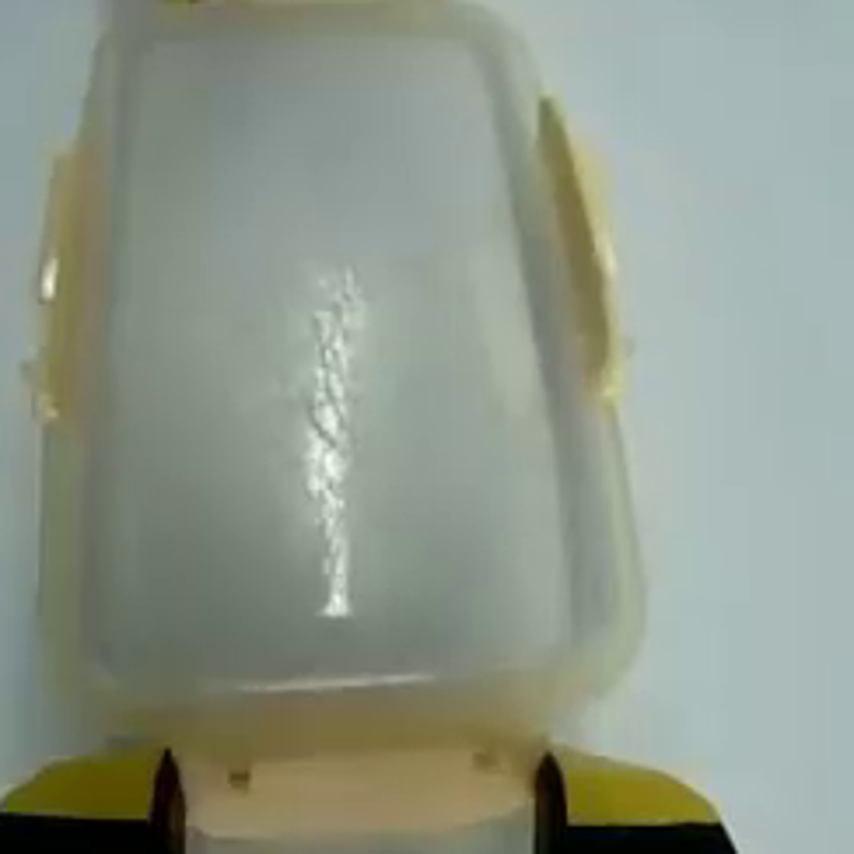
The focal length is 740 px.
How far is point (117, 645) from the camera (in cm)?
12.6
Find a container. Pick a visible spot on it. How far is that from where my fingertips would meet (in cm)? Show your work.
Where the fingertips would meet: at (403, 733), depth ≈ 12.8 cm
Container: at (341, 516), depth ≈ 13.5 cm
Forward = object depth − fingertip depth = 13.5 − 12.8 = 0.7 cm
Right of the fingertips ≈ -1.1 cm
Down from the fingertips ≈ -4.0 cm
Total distance = √(forward² + right² + down²) = √(0.7² + (-1.1)² + (-4.0)²) = 4.2 cm
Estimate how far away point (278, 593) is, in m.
0.131
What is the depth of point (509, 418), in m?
0.143
